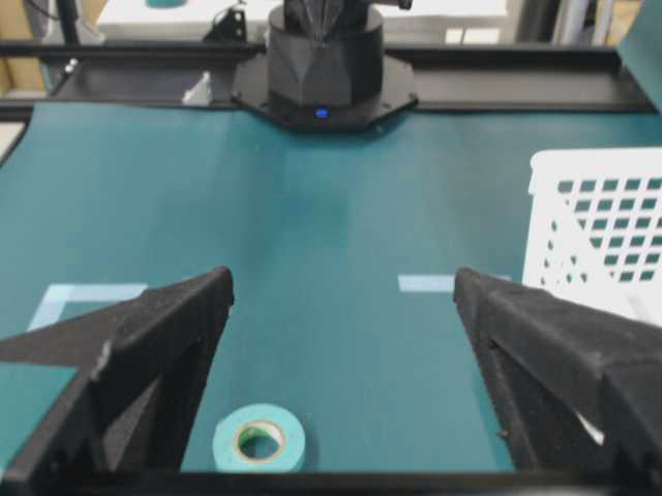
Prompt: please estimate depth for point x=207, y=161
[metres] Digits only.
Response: 0.653

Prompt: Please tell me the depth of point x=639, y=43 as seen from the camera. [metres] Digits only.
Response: 0.803

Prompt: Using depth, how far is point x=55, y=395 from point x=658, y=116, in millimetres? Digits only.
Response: 794

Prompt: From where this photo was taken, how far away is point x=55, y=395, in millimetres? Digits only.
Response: 82

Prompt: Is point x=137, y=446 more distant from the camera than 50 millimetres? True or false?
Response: true

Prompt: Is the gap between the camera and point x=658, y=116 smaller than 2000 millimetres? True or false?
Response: true

